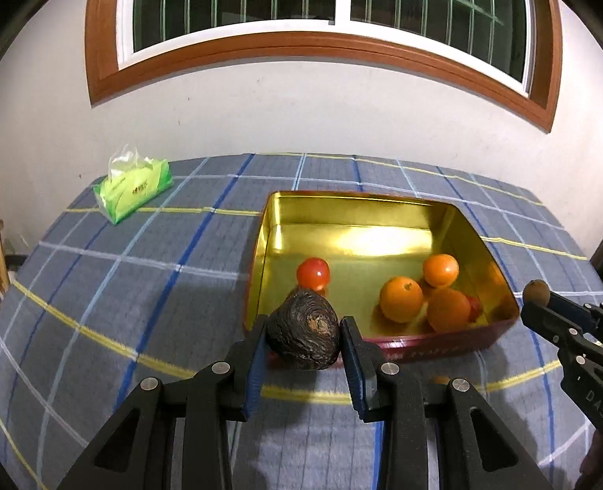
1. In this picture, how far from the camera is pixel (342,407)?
About 0.14 m
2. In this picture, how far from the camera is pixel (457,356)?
About 0.17 m
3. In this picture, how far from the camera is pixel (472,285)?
About 0.22 m
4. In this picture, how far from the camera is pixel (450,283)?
About 0.21 m
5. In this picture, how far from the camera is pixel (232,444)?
About 0.12 m
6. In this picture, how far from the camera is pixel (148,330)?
About 0.18 m
